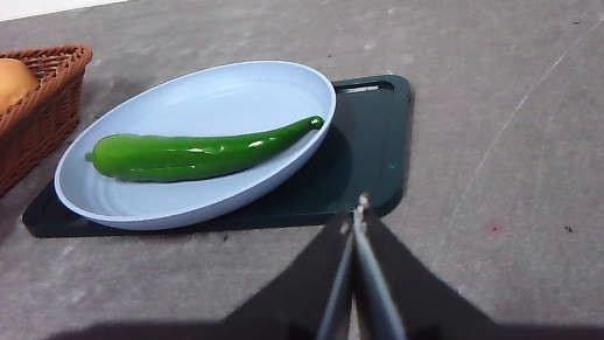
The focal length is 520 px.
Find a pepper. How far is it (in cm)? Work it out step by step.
Location: (199, 150)
Edges: (93, 162), (292, 144)
Span in pixels = sqrt((292 - 93)^2 + (162 - 144)^2) = 200 px
Real span ≈ 13.7 cm
Depth = focal length * real span / span in pixels = 520 * 13.7 / 200 = 35.6 cm
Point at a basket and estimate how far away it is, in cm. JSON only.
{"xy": [25, 116], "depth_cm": 40.0}
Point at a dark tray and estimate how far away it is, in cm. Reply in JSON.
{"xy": [374, 150], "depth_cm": 36.1}
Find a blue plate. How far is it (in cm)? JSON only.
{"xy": [206, 91], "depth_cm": 45.7}
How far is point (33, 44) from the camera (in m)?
0.717
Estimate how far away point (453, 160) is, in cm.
33.9
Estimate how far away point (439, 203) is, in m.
0.310
